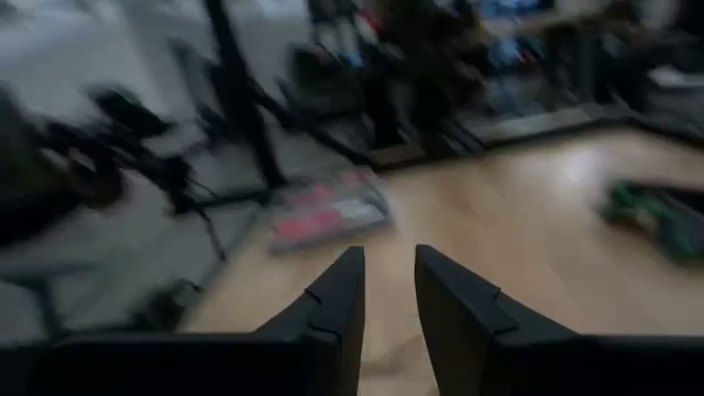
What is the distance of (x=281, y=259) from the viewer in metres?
0.520

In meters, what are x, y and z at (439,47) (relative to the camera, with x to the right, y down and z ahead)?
(0.127, -0.229, 0.537)

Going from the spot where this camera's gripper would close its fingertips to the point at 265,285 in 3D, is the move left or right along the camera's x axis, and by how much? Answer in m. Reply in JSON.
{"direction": "left", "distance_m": 0.127}

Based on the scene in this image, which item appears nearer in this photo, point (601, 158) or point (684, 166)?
point (684, 166)

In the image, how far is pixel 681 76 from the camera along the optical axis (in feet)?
5.042

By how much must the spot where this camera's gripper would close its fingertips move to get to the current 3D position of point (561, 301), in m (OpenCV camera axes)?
(0.176, 0.074, 0.213)

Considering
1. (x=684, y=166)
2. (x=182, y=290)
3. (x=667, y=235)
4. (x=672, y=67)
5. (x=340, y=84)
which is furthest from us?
(x=672, y=67)

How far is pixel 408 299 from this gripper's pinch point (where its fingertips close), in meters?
0.281

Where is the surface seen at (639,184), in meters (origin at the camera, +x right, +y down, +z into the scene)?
(0.297, -0.016, 0.369)

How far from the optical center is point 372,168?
76.6cm

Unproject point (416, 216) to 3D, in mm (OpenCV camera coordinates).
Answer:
(94, 25, 550)

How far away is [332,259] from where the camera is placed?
486 mm

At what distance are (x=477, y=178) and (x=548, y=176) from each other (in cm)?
11.0

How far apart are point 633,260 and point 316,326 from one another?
40.6 cm

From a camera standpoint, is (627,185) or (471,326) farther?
(627,185)

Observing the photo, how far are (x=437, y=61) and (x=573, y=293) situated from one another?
37.4cm

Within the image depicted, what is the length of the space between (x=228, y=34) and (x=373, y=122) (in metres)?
0.564

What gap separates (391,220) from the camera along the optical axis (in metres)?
0.552

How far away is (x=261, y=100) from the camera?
0.736 metres

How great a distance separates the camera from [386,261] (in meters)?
0.450

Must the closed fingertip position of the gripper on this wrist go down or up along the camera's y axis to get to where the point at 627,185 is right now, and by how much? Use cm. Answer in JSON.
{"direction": "up", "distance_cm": 3.4}

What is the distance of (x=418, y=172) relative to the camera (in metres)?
0.728

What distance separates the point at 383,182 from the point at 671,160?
0.457 meters

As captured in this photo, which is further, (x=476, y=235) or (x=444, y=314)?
(x=476, y=235)

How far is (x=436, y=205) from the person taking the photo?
0.567 meters

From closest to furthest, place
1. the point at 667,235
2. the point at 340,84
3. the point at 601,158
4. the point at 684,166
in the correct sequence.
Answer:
the point at 667,235, the point at 684,166, the point at 601,158, the point at 340,84

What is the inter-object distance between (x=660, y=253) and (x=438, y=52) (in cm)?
37.6
